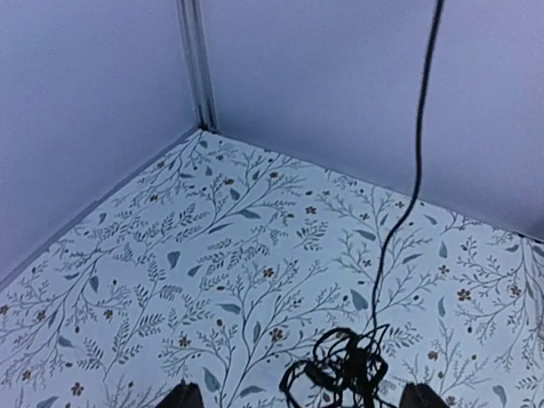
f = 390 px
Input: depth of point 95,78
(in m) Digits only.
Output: 0.564
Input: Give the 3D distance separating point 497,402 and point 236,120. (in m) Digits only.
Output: 0.673
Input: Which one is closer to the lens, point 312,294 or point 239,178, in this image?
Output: point 312,294
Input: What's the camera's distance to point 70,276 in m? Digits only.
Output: 0.504
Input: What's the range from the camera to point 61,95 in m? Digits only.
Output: 0.524
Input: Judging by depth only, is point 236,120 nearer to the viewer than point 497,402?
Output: No.
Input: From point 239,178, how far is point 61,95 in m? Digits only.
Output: 0.320
